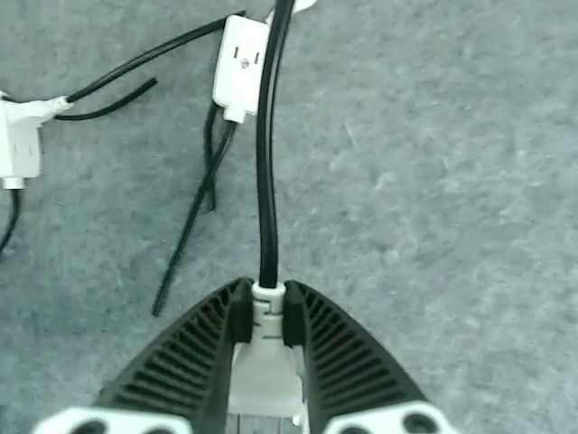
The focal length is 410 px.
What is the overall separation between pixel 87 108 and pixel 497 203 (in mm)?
264

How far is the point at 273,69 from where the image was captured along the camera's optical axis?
0.120m

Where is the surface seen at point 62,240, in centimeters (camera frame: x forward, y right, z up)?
(27.2, -15.8, -1.6)

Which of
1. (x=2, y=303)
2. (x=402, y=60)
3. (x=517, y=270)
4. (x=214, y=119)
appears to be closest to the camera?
(x=517, y=270)

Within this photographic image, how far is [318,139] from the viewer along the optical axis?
240mm

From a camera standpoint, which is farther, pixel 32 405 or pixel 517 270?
pixel 32 405

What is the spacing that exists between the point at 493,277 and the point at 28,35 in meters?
0.349

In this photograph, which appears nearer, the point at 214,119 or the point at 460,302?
the point at 460,302

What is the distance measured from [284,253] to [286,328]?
121 millimetres

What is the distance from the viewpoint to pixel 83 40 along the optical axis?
0.925 ft

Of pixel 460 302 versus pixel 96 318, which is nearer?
pixel 460 302

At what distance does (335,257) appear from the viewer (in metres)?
0.232

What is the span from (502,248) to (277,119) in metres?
0.145

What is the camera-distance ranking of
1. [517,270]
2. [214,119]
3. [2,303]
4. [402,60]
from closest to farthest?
[517,270] → [402,60] → [214,119] → [2,303]

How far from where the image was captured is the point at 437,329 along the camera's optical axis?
218 millimetres

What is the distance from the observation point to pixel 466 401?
0.212 meters

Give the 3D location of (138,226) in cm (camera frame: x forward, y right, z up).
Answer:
(26.1, -10.3, -0.6)

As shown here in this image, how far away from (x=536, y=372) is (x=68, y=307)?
27.9 centimetres

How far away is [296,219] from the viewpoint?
0.783 feet

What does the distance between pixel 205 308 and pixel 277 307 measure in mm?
22

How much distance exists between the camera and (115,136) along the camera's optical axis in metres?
0.270

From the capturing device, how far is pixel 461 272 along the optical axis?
0.712 feet

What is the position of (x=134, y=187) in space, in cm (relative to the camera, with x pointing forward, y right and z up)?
(26.3, -10.7, 1.9)
